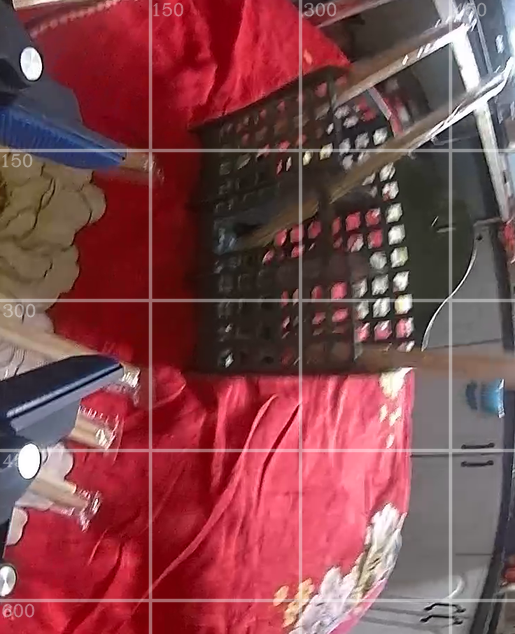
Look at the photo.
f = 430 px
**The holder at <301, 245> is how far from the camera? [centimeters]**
Close to 22.9 centimetres.

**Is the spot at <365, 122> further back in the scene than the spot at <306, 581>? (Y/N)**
N

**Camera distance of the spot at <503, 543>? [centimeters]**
Looks like 123.9 centimetres.

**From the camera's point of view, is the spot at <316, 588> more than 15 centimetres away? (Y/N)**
Y

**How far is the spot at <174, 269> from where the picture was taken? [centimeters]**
That's 24.5 centimetres.

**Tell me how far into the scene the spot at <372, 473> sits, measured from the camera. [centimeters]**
46.4 centimetres, roughly.

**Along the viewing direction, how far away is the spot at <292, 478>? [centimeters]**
It's 32.1 centimetres away.

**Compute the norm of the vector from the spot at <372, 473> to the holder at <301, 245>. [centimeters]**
Somewhere around 34.2 centimetres.

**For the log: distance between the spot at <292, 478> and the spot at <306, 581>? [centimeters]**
The distance is about 11.6 centimetres.

